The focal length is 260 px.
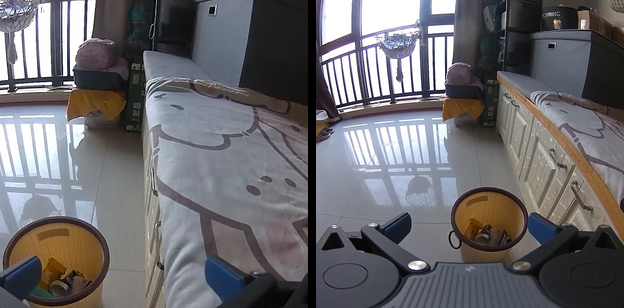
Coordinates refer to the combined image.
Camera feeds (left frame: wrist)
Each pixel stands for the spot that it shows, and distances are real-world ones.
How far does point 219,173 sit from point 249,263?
0.457 feet

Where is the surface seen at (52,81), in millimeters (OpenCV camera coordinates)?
(-859, -651, 2030)

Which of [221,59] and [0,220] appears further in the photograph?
[0,220]

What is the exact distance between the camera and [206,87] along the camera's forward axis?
62.6 cm

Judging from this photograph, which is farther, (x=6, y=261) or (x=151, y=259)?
(x=151, y=259)

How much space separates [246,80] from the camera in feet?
2.108

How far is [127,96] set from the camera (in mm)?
1526

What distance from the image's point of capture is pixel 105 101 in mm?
1459

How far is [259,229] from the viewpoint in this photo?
0.790 ft

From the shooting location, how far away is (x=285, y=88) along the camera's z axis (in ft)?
2.124

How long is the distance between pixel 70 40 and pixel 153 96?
1655mm

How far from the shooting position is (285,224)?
0.254 metres

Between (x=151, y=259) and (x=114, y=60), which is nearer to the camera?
(x=151, y=259)

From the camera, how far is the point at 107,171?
123.7 centimetres

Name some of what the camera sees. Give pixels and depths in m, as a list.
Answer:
- cartoon-print cover (274, 176): 0.339 m

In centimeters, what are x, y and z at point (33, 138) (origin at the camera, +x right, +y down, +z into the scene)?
(-74.7, -11.4, 146.8)

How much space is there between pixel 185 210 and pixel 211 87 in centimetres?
45.3

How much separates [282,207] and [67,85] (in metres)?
2.113
